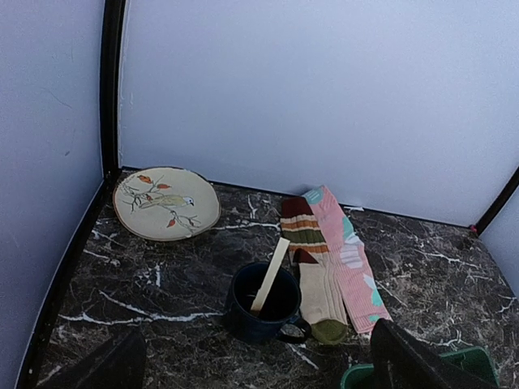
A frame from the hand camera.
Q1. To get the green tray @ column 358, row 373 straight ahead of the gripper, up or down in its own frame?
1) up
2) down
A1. 2

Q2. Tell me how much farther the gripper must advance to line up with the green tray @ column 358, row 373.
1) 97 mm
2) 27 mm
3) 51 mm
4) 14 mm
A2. 1

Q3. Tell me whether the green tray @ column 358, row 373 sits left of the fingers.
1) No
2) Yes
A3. 1

